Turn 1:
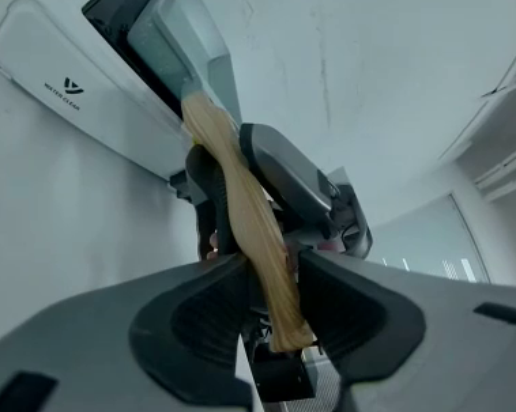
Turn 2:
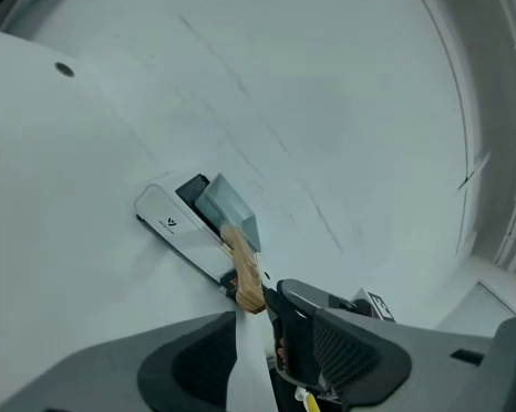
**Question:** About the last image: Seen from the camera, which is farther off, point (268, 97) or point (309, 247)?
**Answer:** Farther: point (309, 247)

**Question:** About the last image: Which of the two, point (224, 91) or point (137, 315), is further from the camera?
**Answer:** Point (224, 91), it's more distant.

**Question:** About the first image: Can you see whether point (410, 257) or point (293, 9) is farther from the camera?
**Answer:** Point (410, 257) is deeper.

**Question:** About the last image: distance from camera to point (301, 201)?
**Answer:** Point (301, 201) sits about 57.3 cm away.

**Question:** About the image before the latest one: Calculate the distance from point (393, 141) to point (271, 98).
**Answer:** About 78.0 cm.

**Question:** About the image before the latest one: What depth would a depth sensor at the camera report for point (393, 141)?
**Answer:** That's 88.6 cm.

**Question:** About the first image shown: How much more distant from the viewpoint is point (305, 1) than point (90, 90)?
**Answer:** My estimate is 14.5 cm.

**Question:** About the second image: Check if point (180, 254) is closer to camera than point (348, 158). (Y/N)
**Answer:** Y

